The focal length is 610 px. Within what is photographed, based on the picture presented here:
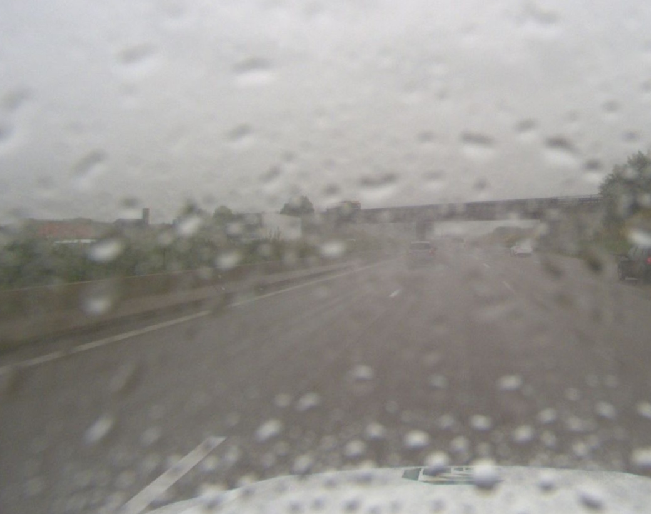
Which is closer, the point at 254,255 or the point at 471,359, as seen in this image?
the point at 471,359

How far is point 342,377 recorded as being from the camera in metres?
7.02

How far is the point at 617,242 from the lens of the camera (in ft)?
182

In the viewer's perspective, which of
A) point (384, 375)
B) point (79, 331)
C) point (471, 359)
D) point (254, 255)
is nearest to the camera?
point (384, 375)

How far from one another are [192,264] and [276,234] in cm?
770

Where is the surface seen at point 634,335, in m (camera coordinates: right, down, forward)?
(4.85, 1.22, 8.75)

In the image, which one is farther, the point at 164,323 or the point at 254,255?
the point at 254,255

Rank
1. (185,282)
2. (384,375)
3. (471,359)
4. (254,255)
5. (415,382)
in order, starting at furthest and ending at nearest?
1. (254,255)
2. (185,282)
3. (471,359)
4. (384,375)
5. (415,382)

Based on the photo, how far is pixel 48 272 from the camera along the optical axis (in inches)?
475

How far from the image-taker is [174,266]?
1631cm

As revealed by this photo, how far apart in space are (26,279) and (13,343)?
1.63 m

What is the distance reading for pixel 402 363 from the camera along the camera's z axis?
7.54 meters

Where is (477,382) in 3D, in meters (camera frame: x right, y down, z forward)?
(1.67, 1.32, 6.31)

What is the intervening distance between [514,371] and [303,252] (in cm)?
2192

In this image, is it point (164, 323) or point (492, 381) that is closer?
point (492, 381)

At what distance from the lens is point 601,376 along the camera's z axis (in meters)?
6.35

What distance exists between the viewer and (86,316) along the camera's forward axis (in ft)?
40.1

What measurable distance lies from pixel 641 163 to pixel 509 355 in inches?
2555

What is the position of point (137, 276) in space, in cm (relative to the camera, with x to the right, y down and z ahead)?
(-395, 41, 1462)

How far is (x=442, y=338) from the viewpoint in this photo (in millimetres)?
9264

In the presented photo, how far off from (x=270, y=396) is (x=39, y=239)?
7.86 metres

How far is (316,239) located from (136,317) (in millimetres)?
19143

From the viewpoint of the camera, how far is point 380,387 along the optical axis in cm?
645
